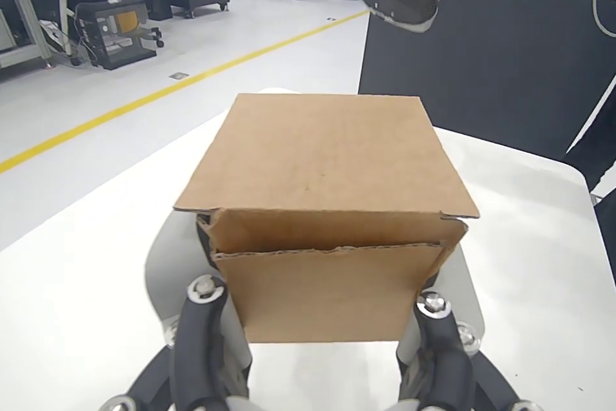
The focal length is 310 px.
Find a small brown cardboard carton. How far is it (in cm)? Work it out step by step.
Position in the image: (328, 206)
Edges: (197, 218), (461, 218)
Apparent size = 461 − 197 = 264 px
Real size ≈ 7.5 cm
Distance from the camera = focal length × real size / apparent size = 310 × 7.5 / 264 = 8.8 cm
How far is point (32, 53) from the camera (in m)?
2.190
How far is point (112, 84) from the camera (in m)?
2.161
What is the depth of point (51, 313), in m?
0.256
